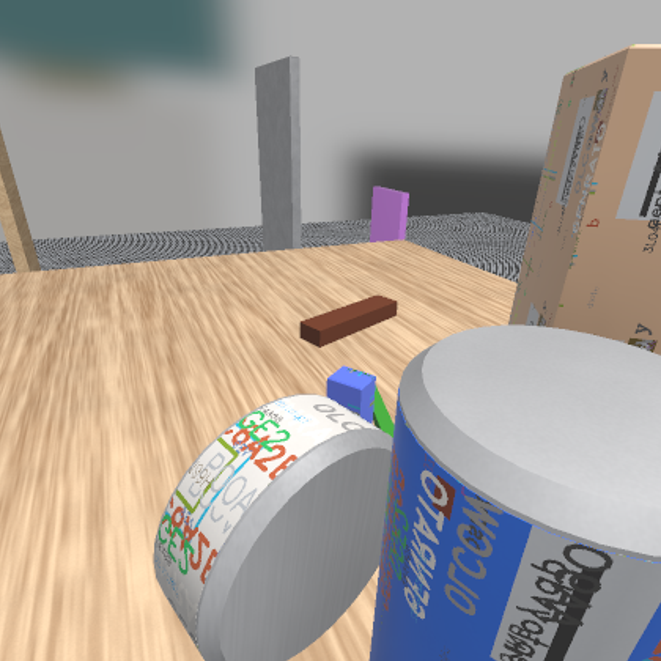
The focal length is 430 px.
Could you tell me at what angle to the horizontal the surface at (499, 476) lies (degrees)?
45 degrees

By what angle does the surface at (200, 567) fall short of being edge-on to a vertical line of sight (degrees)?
30 degrees

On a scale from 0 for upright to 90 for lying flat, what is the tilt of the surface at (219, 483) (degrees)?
53 degrees

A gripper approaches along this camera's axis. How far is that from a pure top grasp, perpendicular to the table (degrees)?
66 degrees

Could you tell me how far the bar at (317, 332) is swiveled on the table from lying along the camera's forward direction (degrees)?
45 degrees

